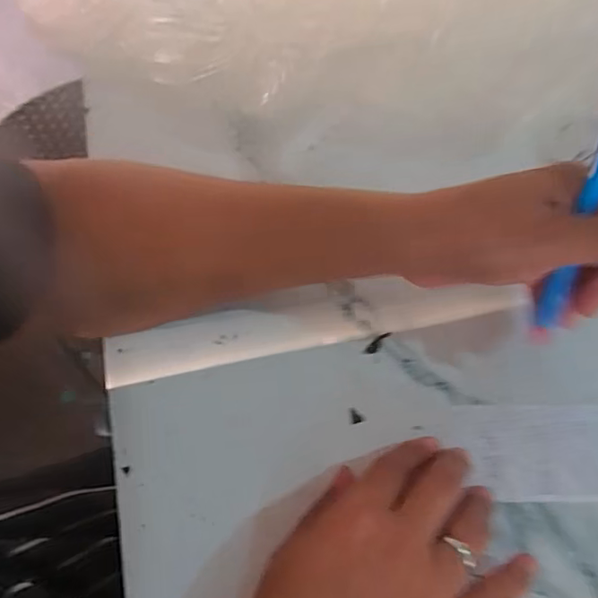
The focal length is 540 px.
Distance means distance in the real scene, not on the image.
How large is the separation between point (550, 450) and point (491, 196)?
140mm

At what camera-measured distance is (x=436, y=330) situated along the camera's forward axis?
12.34 inches

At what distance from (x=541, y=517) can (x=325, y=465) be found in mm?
113

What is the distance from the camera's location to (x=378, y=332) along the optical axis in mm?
316

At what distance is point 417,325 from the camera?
1.036 ft

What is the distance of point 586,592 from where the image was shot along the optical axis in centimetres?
24.6

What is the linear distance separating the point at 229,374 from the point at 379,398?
8.7 centimetres

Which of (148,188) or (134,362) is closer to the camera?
(148,188)

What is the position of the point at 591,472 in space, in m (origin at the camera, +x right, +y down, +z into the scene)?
(0.154, 0.092, 0.273)

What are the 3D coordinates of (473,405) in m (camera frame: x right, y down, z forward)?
(0.097, 0.059, 0.292)

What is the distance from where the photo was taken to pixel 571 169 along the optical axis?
238mm

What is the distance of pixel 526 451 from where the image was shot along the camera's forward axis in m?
0.279

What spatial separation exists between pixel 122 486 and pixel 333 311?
0.152 metres

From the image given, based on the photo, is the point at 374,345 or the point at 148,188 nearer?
the point at 148,188

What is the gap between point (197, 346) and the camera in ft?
1.038

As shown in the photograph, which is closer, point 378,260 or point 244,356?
point 378,260

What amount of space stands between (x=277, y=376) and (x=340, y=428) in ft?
0.153

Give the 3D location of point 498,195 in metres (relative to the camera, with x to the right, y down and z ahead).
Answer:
(0.091, -0.047, 0.244)

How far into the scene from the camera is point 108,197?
27.7cm

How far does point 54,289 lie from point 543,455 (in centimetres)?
26.9

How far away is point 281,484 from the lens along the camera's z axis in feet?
0.913
